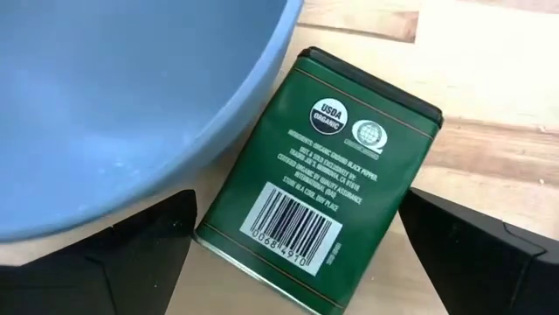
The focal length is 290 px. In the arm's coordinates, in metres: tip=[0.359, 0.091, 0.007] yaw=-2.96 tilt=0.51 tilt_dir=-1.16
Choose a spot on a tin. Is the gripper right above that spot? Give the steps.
Tin: at (319, 192)
Going straight down, the gripper lands at: (305, 203)
Error right in the image ≈ 0.005 m
Error up in the image ≈ 0.004 m
Image right, in the arm's axes = (cos(yaw), sin(yaw)) = (cos(-2.96), sin(-2.96)) = (-0.984, -0.181)
Image up, in the arm's axes = (-sin(yaw), cos(yaw)) = (0.181, -0.984)
Move = error right × image right + error up × image up = 0.005 × (-0.984, -0.181) + 0.004 × (0.181, -0.984) = (-0.004, -0.005) m
Target = tip + move = (0.359, 0.091) + (-0.004, -0.005) = (0.355, 0.086) m
Length of the move = √((-0.004)² + (-0.005)²) = 0.006 m
Lined up (within 0.02 m)? 0.006 < 0.02, so yes
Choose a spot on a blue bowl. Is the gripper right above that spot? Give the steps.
Blue bowl: at (131, 96)
Going straight down, the gripper lands at: (305, 203)
Error right in the image ≈ -0.078 m
Error up in the image ≈ 0.047 m
Image right, in the arm's axes = (cos(yaw), sin(yaw)) = (cos(-2.96), sin(-2.96)) = (-0.984, -0.181)
Image up, in the arm's axes = (-sin(yaw), cos(yaw)) = (0.181, -0.984)
Move = error right × image right + error up × image up = -0.078 × (-0.984, -0.181) + 0.047 × (0.181, -0.984) = (0.085, -0.032) m
Target = tip + move = (0.359, 0.091) + (0.085, -0.032) = (0.444, 0.059) m
Length of the move = √(0.085² + (-0.032)²) = 0.091 m
Lined up (within 0.02 m)? 0.091 ≥ 0.02, so no
